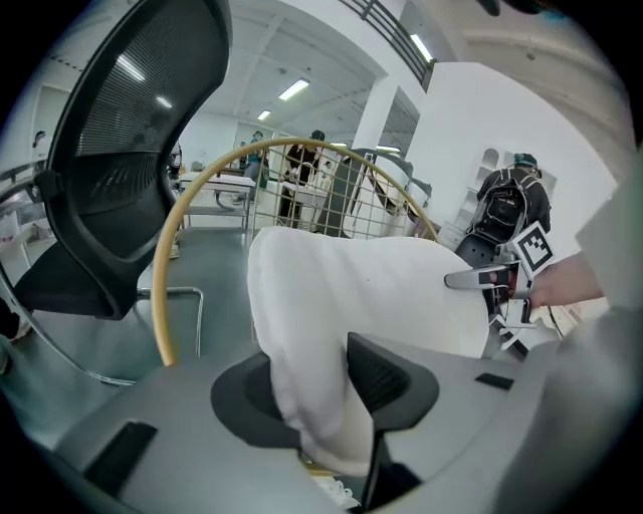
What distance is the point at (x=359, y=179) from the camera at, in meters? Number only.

1.241

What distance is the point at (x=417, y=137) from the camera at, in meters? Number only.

1.807

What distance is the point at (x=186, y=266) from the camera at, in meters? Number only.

0.783

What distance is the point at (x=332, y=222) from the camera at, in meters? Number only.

1.505

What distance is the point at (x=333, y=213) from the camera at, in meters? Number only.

1.478

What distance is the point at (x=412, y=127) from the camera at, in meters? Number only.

2.479

